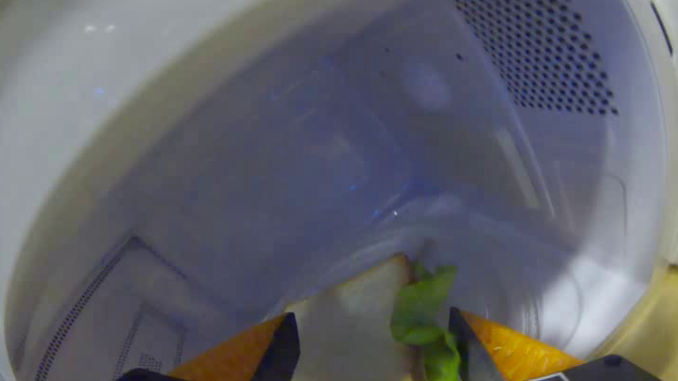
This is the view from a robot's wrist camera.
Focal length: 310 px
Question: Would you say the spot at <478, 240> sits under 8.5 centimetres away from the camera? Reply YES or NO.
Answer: NO

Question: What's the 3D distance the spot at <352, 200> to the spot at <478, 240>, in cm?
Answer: The 3D distance between the spot at <352, 200> and the spot at <478, 240> comes to 11.8 centimetres.

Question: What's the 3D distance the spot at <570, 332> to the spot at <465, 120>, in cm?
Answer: A straight line from the spot at <570, 332> to the spot at <465, 120> would be 13.6 centimetres long.

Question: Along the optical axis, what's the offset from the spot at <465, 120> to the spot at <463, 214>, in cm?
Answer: The depth gap between the spot at <465, 120> and the farther spot at <463, 214> is 7.3 centimetres.

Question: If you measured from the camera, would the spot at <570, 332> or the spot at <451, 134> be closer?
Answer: Comparing the spot at <570, 332> with the spot at <451, 134>, the nearer to the camera is the spot at <570, 332>.

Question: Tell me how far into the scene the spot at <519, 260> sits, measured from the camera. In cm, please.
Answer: The z-distance from the camera to the spot at <519, 260> is 15.0 centimetres.

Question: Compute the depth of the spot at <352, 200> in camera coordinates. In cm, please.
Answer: The distance from the camera to the spot at <352, 200> is 26.4 centimetres.

